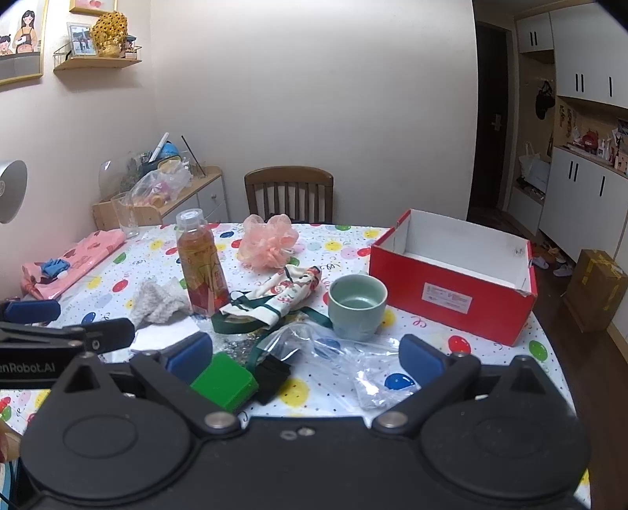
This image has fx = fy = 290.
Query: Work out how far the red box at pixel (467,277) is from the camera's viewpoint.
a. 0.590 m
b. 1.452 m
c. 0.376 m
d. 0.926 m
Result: c
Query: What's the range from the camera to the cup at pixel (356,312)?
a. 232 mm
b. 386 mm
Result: b
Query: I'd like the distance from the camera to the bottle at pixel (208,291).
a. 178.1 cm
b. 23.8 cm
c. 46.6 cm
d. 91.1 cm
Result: c
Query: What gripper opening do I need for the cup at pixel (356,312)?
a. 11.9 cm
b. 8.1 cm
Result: b
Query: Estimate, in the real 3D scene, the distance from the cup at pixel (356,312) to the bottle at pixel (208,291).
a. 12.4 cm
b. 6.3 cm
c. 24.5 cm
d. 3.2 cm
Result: c
